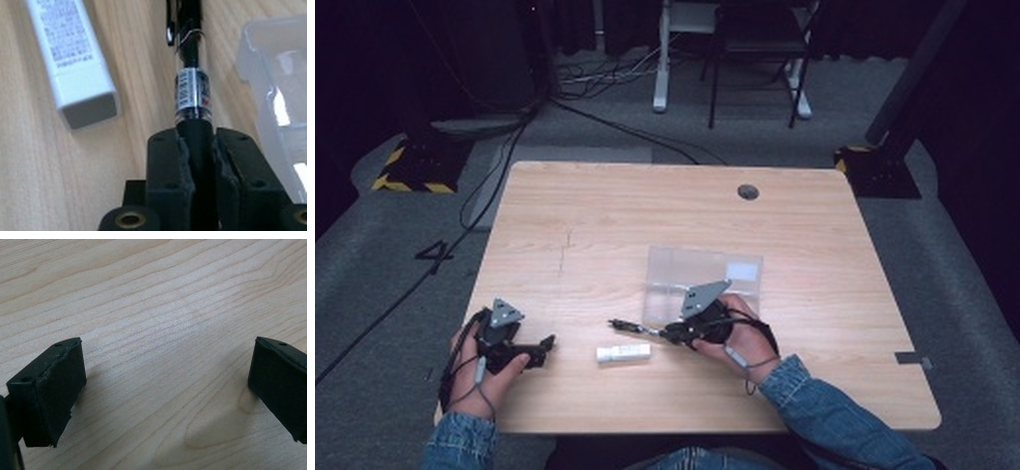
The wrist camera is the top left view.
In camera coordinates, the white lip-balm stick at (60, 22) has a depth of 129 mm.
Comparing how far the surface at (82, 53) and the surface at (243, 216) are from the camera, the farther is the surface at (82, 53).
Looking through the camera, the black pen at (188, 72) is about 117 mm away.
